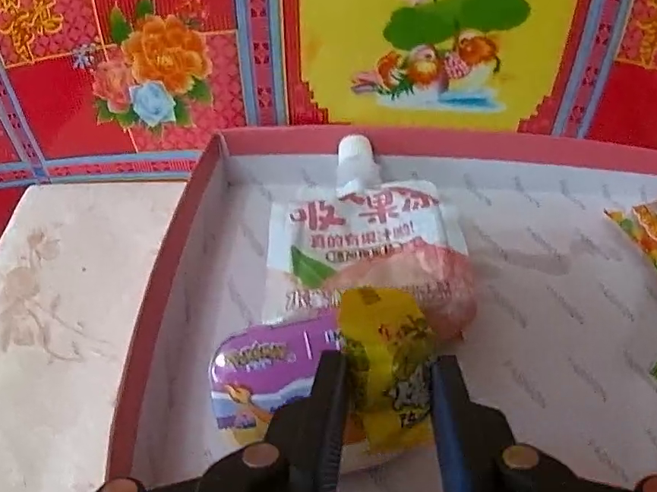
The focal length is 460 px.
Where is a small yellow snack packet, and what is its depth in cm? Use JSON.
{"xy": [387, 337], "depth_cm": 11.5}
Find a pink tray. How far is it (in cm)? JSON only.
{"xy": [569, 330], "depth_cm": 17.4}
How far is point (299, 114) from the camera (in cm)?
20.4
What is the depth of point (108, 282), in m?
0.177
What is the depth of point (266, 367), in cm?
12.1
